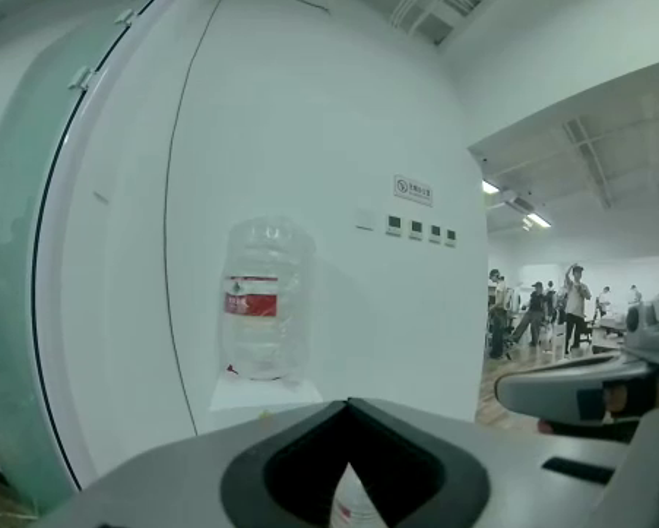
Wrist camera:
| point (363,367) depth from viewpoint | 87 centimetres |
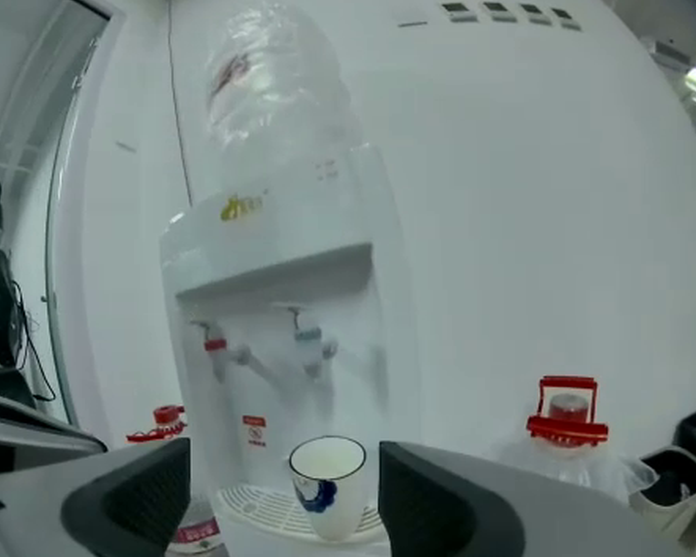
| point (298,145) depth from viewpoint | 30 centimetres |
